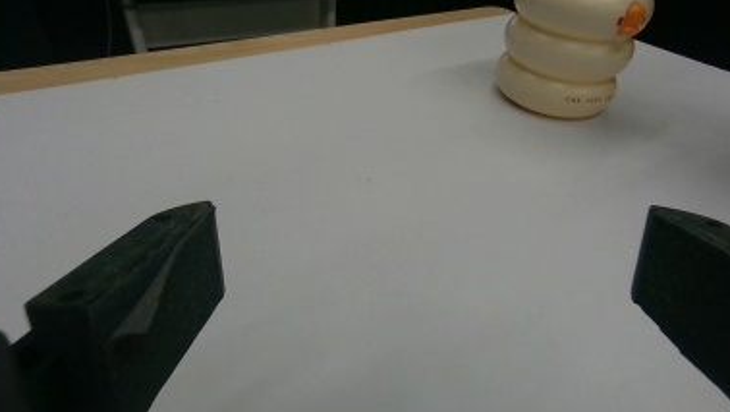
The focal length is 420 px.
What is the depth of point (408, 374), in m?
0.17
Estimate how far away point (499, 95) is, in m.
0.38
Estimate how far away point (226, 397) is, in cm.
15.2
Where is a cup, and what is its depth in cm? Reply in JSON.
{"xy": [576, 24], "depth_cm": 29.6}
